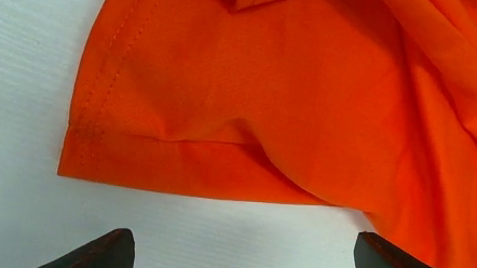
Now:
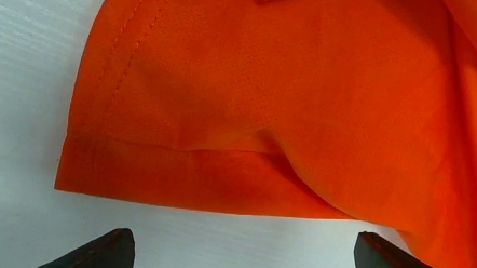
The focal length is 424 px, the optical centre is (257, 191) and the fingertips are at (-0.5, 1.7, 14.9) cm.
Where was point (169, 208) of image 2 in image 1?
[161, 193]
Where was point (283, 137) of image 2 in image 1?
[258, 129]
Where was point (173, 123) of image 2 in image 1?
[161, 116]
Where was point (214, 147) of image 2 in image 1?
[198, 138]
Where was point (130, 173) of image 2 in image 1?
[124, 161]
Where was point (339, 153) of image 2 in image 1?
[308, 144]
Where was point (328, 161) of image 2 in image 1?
[299, 151]
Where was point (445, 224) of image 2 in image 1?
[409, 208]
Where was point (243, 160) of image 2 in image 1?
[224, 150]
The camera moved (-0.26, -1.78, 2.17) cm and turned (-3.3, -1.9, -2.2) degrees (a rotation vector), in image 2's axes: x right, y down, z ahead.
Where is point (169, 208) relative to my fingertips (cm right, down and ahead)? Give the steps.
Match in image 1: (161, 193)
Lens distortion: small
Corrected for the turn = (161, 193) rotated by (3.3, 1.9, 2.2) degrees = (176, 165)
Disparity in y = 165 - 208 = -43 px
Pixels from centre = 165 - 191 = -26 px
Depth = (focal length * move down - pixels from centre * move ahead) / disparity = (424 * (-1.78) - (-26) * 2.17) / (-43) = (-754.72 - (-56.42)) / (-43) = -698.3 / (-43) = 16.2 cm
Right of the camera = (x - centre x) * depth / focal length = (169 - 257) * 16.2 / 424 = -3.4 cm
Down from the camera = (y - centre y) * depth / focal length = (208 - 191) * 16.2 / 424 = 0.6 cm
Offset = (right, down, depth) - fingertips = (-3.4, 0.6, 16.2) - (-0.5, 1.7, 14.9) = (-2.9, -1.1, 1.3) cm
Would closing now pinch that exact spot? no
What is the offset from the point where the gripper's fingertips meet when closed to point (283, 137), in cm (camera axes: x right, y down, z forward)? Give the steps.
Match in image 1: (258, 129)
Lens distortion: small
Corrected for the turn = (258, 129) rotated by (3.3, 1.9, 2.2) degrees = (275, 104)
Disparity in y = 104 - 137 = -33 px
Pixels from centre = 104 - 191 = -87 px
Depth = (focal length * move down - pixels from centre * move ahead) / disparity = (424 * (-1.78) - (-87) * 2.17) / (-33) = (-754.72 - (-188.79)) / (-33) = -565.93 / (-33) = 17.1 cm
Right of the camera = (x - centre x) * depth / focal length = (283 - 257) * 17.1 / 424 = 1.0 cm
Down from the camera = (y - centre y) * depth / focal length = (137 - 191) * 17.1 / 424 = -2.2 cm
Offset = (right, down, depth) - fingertips = (1.0, -2.2, 17.1) - (-0.5, 1.7, 14.9) = (1.5, -3.9, 2.2) cm
Would closing now pinch that exact spot? no
